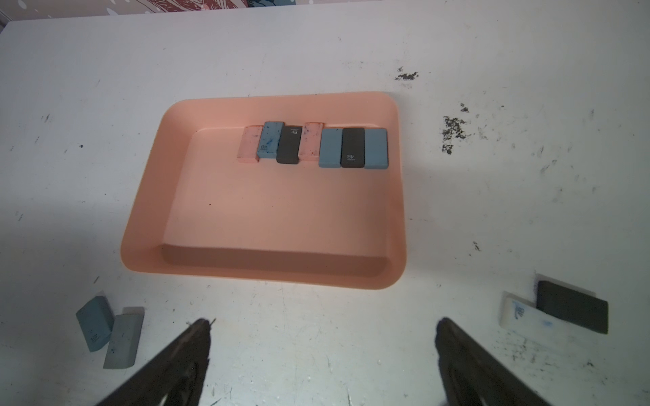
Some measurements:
Question: Which direction, left or right in the image, do you nudge the pink eraser at (312, 129) to move it nearer the grey eraser at (127, 327)?
Answer: left

Question: Were this image turned on its side clockwise, would the black eraser at (569, 305) be shown below or above the pink eraser at (312, 129)?
Answer: below

Question: If a gradient fades the image to black at its bottom edge, which of the pink eraser at (312, 129) or the black eraser at (569, 305) would be dimmed more?
Answer: the black eraser

Question: A speaker who always confuses left and right asks for 'the left one' of the black eraser at (569, 305) and the grey eraser at (127, 327) in this picture. Which do they actually want, the grey eraser at (127, 327) or the black eraser at (569, 305)?
Answer: the black eraser

